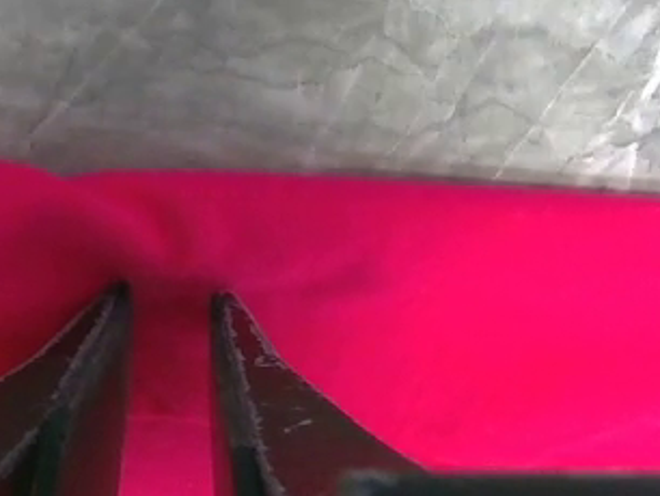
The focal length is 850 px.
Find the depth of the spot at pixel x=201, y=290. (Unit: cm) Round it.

Around 15 cm.

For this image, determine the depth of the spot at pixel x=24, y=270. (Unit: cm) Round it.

Around 14 cm.

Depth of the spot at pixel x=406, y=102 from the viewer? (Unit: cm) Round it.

Around 15 cm.

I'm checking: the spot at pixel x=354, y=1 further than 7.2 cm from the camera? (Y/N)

Y.

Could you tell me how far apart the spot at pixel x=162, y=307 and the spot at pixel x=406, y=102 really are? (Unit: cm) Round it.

Around 6 cm.

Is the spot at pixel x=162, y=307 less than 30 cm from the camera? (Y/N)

Y.

